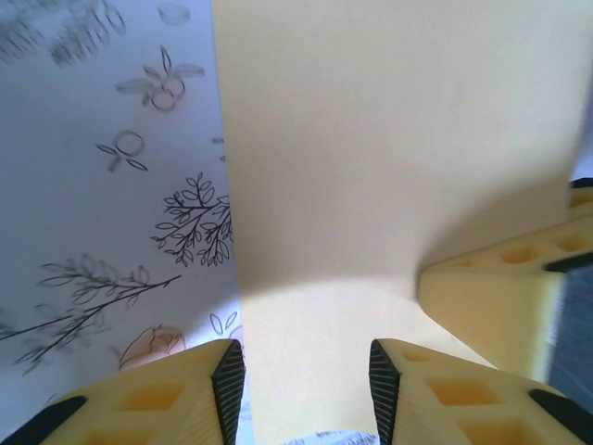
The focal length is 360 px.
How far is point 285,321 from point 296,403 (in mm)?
36

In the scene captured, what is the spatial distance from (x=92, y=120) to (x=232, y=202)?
38 mm

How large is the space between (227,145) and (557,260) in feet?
0.289

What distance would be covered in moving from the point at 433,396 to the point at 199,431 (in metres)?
0.043

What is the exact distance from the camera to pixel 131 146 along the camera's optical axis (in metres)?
0.083

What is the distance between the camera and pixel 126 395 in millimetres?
65

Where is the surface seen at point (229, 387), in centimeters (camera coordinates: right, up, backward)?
(-1.6, -3.8, -8.3)

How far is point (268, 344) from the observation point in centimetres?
11.7

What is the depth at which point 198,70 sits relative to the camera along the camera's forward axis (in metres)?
0.086

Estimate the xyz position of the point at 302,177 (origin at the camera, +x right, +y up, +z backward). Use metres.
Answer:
(0.001, 0.013, -0.106)

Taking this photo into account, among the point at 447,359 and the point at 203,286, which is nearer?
the point at 447,359

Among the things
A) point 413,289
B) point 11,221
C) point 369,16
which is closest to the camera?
point 11,221

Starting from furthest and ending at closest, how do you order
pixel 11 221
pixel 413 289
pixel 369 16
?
1. pixel 413 289
2. pixel 369 16
3. pixel 11 221

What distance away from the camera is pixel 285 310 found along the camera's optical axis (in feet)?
0.383

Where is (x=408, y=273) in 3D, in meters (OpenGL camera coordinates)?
(0.038, -0.018, -0.126)

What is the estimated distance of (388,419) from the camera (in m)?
0.078

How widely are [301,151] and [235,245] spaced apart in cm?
3.3

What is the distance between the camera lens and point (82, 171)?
80 millimetres

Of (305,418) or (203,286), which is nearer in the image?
(203,286)

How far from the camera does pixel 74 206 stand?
8.1cm

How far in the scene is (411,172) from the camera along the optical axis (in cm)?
11.5

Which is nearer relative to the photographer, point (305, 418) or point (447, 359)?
point (447, 359)

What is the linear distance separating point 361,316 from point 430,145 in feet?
0.206
